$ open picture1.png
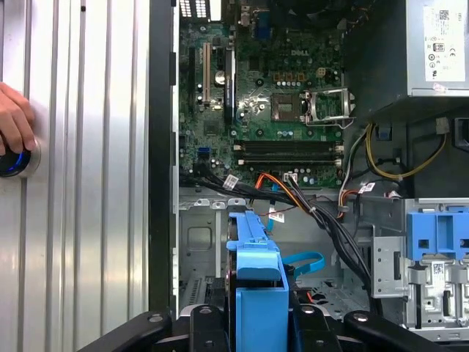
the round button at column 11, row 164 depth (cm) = 39.7
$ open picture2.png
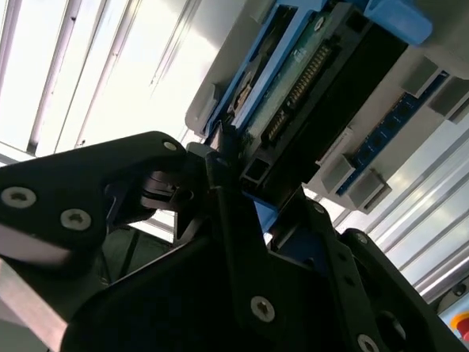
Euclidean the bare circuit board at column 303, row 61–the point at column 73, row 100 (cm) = 24.3
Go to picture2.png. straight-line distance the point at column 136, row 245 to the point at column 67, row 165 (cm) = 139.9
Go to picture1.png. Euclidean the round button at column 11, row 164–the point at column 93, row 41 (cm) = 21.5
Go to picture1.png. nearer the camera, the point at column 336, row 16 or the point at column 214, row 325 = point at column 214, row 325
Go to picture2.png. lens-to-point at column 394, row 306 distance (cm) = 9.5
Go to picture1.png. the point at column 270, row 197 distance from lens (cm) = 36.9
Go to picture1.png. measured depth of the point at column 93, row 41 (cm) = 44.0
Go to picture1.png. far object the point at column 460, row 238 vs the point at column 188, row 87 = point at column 188, row 87
